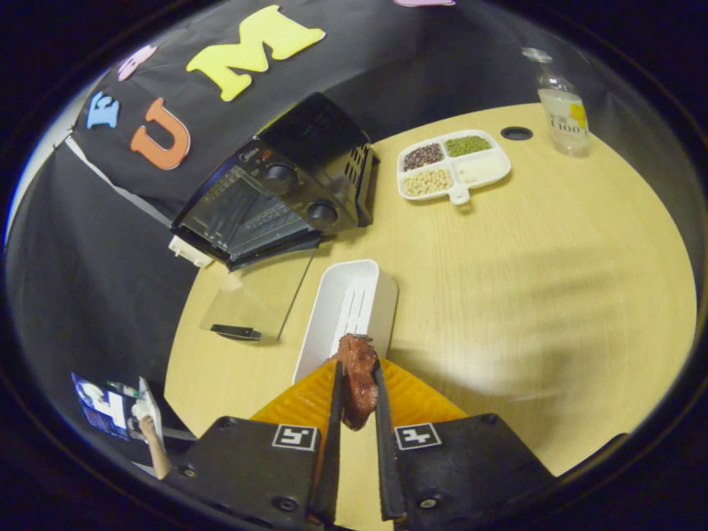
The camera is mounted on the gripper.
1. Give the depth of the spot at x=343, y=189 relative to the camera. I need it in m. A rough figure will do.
Estimated at 0.29 metres.
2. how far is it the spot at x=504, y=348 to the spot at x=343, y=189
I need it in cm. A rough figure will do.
27 centimetres or so.
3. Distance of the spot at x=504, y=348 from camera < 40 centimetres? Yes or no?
Yes
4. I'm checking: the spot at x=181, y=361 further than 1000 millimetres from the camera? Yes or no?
No
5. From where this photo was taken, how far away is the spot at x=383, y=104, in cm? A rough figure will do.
It's about 45 centimetres away.
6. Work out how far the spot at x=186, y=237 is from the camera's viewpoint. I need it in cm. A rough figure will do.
Around 38 centimetres.
